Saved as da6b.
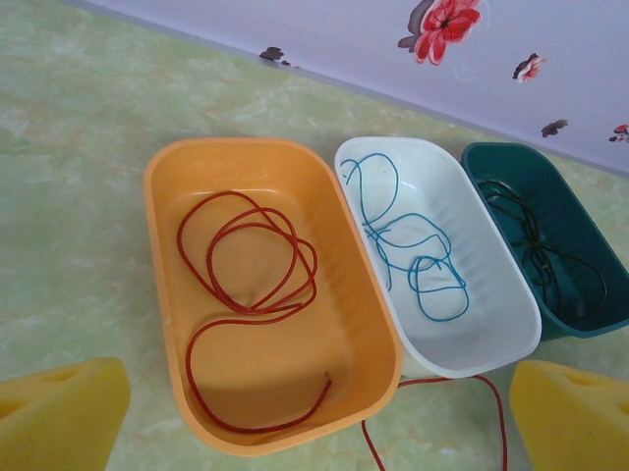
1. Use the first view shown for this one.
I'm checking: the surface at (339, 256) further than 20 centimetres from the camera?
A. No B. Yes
B
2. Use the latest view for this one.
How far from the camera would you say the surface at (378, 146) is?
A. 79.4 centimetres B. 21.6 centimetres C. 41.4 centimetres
C
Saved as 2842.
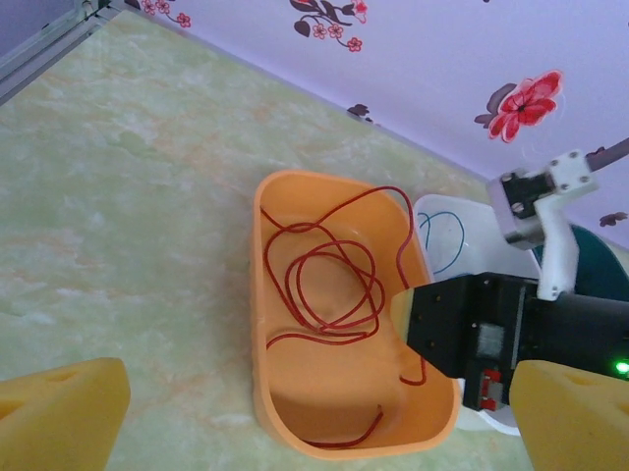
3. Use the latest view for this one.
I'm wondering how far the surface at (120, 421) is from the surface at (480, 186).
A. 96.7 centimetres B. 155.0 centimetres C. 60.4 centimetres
C
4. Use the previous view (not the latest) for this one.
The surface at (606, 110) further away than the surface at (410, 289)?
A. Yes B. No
A
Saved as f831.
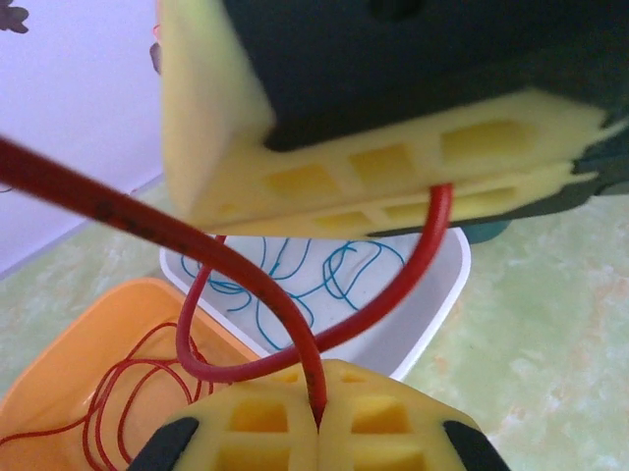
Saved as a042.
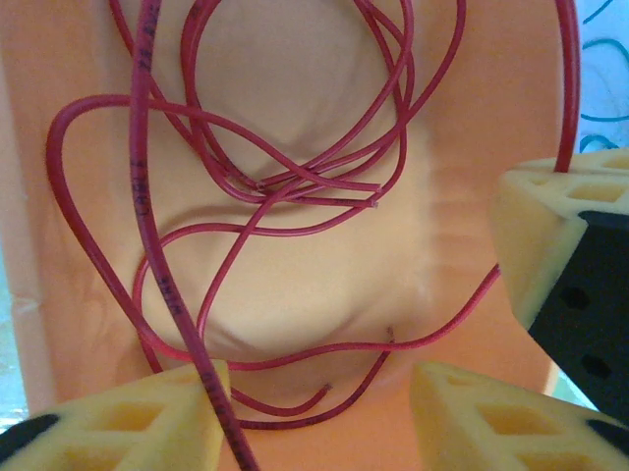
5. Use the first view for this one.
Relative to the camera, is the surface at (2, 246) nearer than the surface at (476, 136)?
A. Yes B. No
A
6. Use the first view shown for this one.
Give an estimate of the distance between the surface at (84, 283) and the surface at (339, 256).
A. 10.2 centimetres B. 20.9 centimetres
B
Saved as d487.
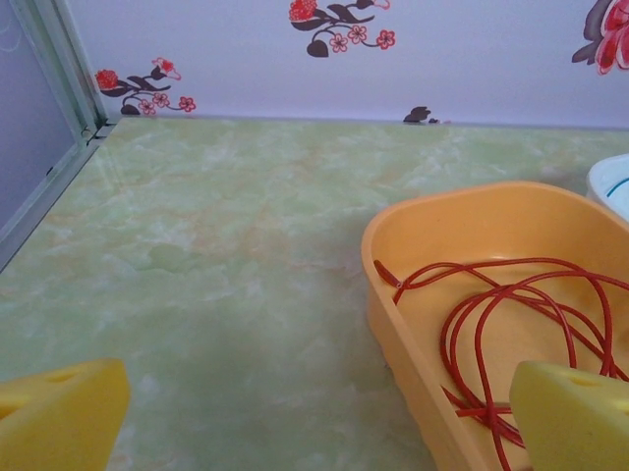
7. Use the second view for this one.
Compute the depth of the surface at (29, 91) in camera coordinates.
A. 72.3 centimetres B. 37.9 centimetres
B
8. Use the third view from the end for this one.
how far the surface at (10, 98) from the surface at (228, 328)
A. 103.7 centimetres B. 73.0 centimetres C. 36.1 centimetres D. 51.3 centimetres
C
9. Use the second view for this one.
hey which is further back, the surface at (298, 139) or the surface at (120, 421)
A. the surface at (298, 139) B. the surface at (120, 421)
A
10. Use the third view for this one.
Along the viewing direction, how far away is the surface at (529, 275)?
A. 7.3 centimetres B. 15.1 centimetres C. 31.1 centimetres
C
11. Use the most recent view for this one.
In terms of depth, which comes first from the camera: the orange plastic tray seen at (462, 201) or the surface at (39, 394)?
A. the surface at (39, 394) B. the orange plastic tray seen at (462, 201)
A
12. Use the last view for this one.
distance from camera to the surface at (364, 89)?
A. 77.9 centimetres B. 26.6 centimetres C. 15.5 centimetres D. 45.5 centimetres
D
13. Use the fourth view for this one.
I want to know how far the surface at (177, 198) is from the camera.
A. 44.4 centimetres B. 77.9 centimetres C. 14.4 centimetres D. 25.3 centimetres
C
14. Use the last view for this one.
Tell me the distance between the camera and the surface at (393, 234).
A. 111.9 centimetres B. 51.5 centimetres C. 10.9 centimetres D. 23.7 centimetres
D
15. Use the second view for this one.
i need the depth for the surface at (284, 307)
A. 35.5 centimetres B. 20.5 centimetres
A
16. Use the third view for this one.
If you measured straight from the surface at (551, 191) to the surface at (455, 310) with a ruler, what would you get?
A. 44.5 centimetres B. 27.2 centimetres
B
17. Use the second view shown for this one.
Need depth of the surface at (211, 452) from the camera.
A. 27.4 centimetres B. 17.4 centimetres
A
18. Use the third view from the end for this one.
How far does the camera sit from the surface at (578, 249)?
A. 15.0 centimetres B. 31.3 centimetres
B
